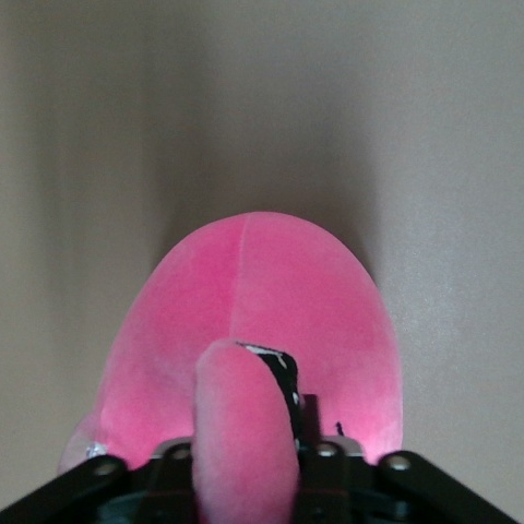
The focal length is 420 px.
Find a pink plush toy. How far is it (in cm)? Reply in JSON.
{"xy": [259, 278], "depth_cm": 17.6}
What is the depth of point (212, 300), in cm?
16.9
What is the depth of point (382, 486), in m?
0.107
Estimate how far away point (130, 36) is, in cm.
27.4
